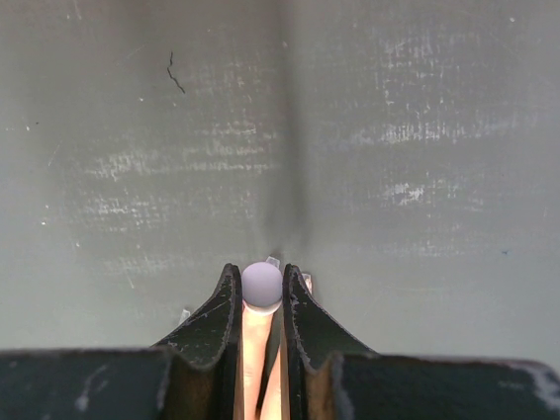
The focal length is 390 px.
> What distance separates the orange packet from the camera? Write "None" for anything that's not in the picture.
None
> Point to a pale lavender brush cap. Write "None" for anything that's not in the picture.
(262, 286)
